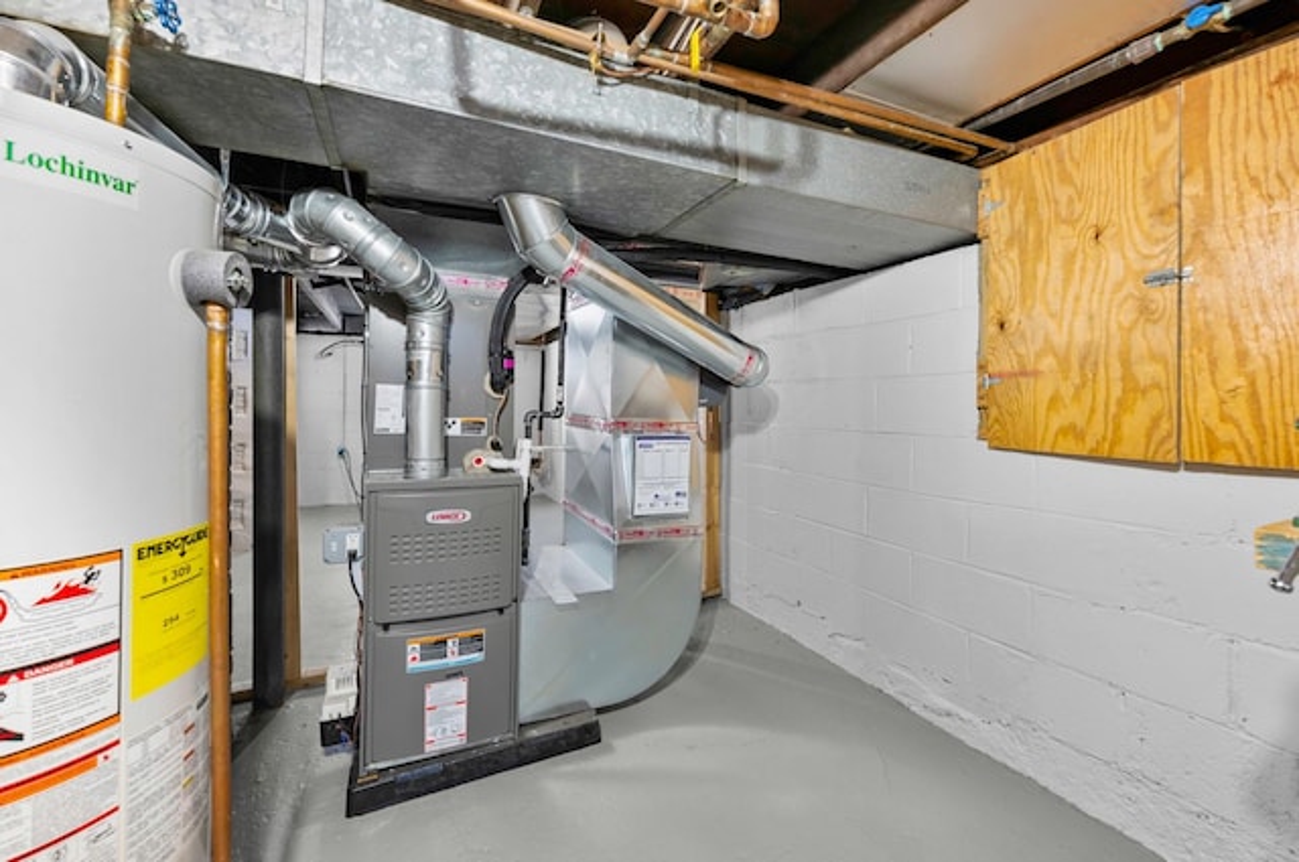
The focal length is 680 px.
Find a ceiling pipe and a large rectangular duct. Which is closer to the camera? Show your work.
Ceiling pipe: pixel (392, 276), depth ≈ 177.6 cm
Large rectangular duct: pixel (618, 524), depth ≈ 209.1 cm
Compare the depths: 177.6 < 209.1
Closer to the camera: ceiling pipe
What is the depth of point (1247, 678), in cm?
147.5
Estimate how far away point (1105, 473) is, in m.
1.721
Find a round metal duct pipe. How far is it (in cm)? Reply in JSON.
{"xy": [624, 289], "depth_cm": 189.2}
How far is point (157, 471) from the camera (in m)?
1.039
